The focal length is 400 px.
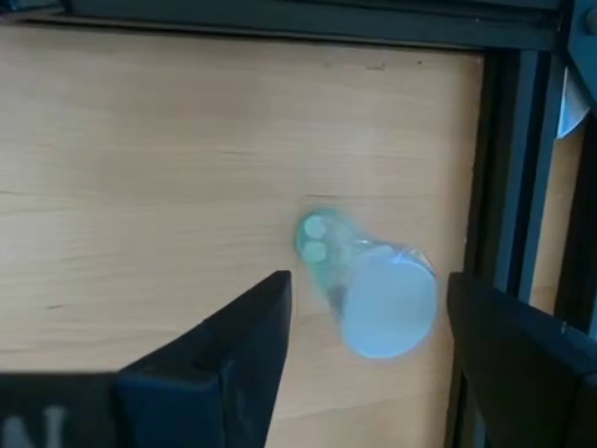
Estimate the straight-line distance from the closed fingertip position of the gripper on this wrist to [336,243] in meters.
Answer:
0.037

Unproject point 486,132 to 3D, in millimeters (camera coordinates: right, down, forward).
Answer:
(74, -36, 150)

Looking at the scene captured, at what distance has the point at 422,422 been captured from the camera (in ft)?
0.614

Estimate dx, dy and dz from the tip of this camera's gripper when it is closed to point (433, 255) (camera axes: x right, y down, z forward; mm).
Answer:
(37, -5, 58)

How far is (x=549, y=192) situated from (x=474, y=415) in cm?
10.7

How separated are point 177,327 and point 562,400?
12.5 cm

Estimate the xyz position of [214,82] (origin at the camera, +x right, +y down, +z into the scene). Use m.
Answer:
(-0.027, -0.046, 0.131)

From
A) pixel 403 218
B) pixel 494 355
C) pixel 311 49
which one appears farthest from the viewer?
pixel 403 218

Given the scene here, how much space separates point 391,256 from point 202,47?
0.292ft

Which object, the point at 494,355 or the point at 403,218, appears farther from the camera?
the point at 403,218

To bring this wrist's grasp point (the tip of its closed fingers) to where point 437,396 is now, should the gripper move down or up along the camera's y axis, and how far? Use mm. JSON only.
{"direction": "down", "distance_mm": 64}

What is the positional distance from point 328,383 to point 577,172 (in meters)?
0.145

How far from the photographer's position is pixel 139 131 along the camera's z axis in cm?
13.0

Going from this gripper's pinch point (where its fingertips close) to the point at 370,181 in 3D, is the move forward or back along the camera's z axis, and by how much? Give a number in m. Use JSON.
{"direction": "forward", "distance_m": 0.043}

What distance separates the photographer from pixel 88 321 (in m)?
0.142

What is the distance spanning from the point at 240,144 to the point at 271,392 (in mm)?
83

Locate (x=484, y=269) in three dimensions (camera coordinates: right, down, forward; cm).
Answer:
(7.7, 1.9, 15.9)

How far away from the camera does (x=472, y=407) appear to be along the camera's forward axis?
0.583 ft

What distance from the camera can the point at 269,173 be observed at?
0.467ft

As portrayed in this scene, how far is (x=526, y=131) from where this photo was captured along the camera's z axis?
0.138 meters

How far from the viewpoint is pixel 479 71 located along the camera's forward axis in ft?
0.489

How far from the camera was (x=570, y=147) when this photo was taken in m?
0.164

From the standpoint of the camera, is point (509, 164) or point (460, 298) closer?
point (460, 298)

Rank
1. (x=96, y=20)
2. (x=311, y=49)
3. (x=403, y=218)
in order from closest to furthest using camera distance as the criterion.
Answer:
1. (x=96, y=20)
2. (x=311, y=49)
3. (x=403, y=218)

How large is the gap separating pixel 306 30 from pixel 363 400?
5.92 inches

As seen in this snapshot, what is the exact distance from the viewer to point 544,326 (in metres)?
0.068
